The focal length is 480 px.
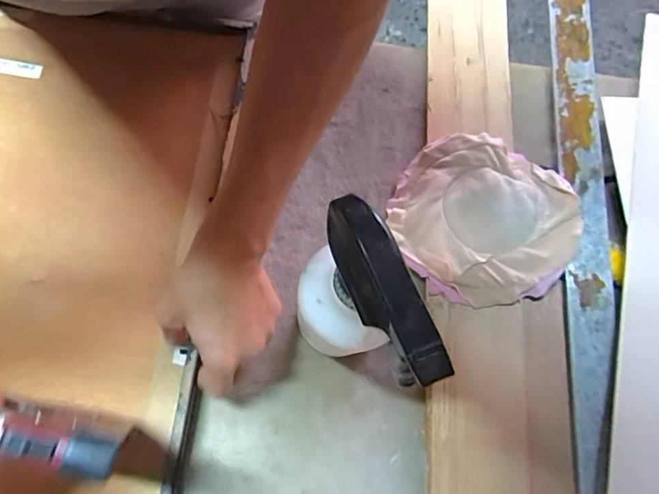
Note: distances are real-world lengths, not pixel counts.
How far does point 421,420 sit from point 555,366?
0.398ft

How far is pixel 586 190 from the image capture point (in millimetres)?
440

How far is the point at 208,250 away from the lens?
32.3 cm

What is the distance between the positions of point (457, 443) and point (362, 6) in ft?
1.08

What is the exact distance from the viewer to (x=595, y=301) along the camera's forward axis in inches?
16.47

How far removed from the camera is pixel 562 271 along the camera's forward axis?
0.43 metres

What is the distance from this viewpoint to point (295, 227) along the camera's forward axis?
1.456ft

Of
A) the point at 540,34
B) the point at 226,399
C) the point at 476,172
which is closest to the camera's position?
the point at 226,399

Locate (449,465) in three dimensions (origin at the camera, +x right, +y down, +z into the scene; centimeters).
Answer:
(9.5, 17.5, 39.0)

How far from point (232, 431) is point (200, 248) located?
0.555ft

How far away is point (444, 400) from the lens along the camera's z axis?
1.312ft

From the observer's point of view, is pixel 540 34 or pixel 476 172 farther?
pixel 540 34

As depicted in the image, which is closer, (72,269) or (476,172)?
(72,269)

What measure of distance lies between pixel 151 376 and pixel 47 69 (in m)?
0.31

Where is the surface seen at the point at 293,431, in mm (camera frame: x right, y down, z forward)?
(-31, 155, 399)

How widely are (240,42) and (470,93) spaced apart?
232mm

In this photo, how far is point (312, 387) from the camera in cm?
40.5

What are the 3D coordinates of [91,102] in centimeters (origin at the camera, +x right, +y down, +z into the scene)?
(-23.1, -14.1, 44.8)

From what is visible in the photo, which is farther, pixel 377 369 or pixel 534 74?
pixel 534 74

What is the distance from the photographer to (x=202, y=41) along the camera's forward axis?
46.0cm

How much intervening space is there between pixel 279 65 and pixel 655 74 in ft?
1.27

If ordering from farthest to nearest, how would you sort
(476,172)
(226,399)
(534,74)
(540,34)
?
1. (540,34)
2. (534,74)
3. (476,172)
4. (226,399)

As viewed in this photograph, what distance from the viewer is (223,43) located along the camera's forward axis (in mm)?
463
